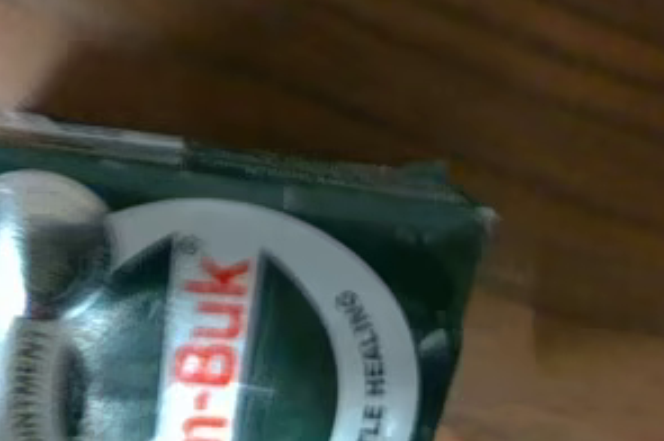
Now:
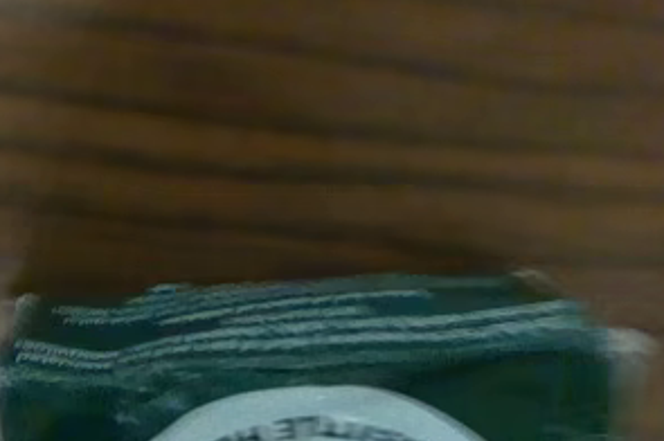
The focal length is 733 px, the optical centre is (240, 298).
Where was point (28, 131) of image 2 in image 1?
[480, 8]
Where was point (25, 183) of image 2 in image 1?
[464, 50]
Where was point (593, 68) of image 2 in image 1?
out of view
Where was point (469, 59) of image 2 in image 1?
out of view
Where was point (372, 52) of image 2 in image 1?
out of view
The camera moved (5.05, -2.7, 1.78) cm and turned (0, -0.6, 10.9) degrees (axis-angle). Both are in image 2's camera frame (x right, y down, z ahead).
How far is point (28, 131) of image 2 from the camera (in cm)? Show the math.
Same point in image 1: (480, 8)
Lens distortion: small
Corrected for the turn = (480, 8) rotated by (0, 0.6, -10.9) degrees = (429, -34)
Disparity in x = 429 - 28 = 401 px
Pixels from centre = 429 - 240 = 189 px
Depth = (focal length · move right - pixels from centre · move ahead) / disparity = (733 · 5.05 - 189 · 1.78) / 401 = (3701.65 - 336.42) / 401 = 3365.23 / 401 = 8.4 cm
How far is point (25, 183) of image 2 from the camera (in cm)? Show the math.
Same point in image 1: (464, 50)
Lens distortion: small
Corrected for the turn = (464, 50) rotated by (0, 0.6, -10.9) degrees = (421, 11)
Disparity in x = 421 - 25 = 396 px
Pixels from centre = 421 - 240 = 181 px
Depth = (focal length · move right - pixels from centre · move ahead) / disparity = (733 · 5.05 - 181 · 1.78) / 396 = (3701.65 - 322.18) / 396 = 3379.47 / 396 = 8.5 cm
